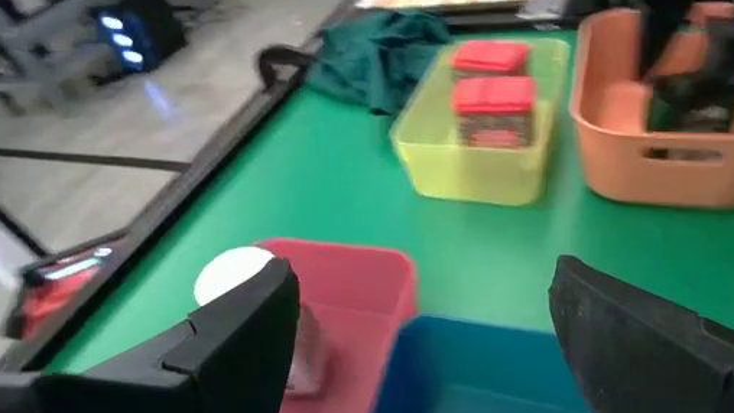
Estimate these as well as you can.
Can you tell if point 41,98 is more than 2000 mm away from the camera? Yes.
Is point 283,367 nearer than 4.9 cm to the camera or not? No.
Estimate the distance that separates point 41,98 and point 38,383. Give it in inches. ~163.9 in.
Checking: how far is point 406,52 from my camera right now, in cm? ~58.9 cm.
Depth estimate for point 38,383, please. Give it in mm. ~36 mm.
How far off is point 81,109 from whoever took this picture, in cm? ~307.7 cm.
